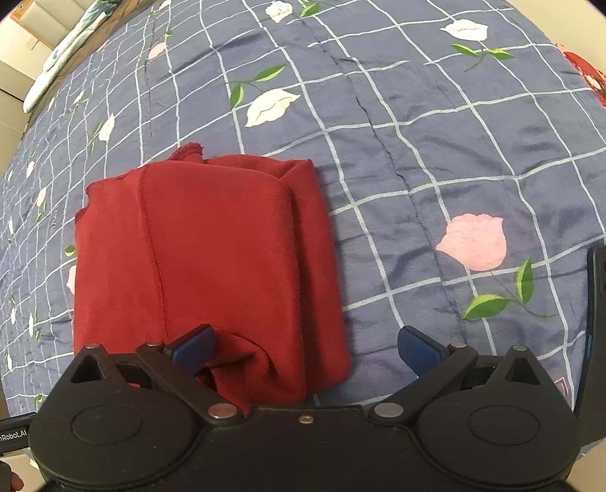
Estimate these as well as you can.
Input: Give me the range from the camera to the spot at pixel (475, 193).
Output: 7.0 in
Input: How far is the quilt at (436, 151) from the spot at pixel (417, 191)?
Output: 1.5 in
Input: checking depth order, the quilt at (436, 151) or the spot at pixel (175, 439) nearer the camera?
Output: The spot at pixel (175, 439)
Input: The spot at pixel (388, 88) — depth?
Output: 8.3 in
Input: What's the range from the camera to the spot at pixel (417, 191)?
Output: 7.6 in
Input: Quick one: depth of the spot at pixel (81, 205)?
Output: 12.4 in
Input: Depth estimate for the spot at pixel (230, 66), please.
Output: 10.3 in
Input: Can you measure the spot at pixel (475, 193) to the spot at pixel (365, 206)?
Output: 3.4 in
